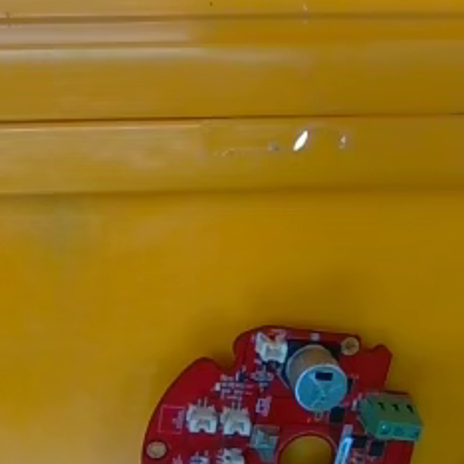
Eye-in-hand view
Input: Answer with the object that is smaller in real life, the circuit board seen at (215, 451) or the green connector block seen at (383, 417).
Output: The green connector block.
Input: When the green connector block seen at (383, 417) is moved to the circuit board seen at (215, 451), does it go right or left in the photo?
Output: Left.
